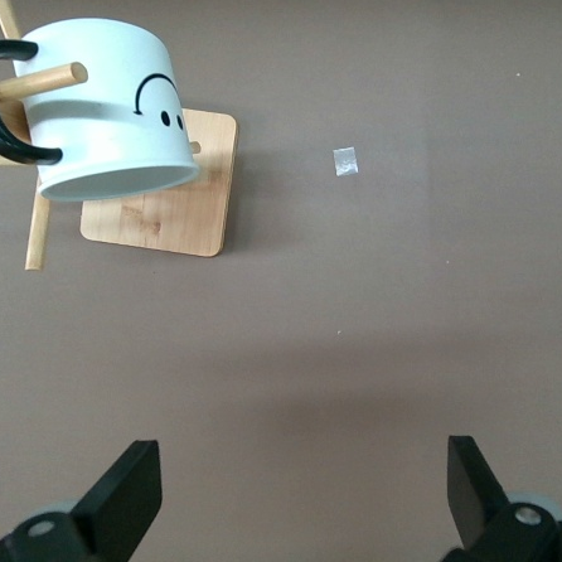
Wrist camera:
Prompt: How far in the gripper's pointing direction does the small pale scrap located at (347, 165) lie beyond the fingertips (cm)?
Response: 39.6 cm.

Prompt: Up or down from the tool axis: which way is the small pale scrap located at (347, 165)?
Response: Up.

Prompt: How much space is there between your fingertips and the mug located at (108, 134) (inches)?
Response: 7.6 in.

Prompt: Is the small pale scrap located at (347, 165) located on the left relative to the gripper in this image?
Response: No.

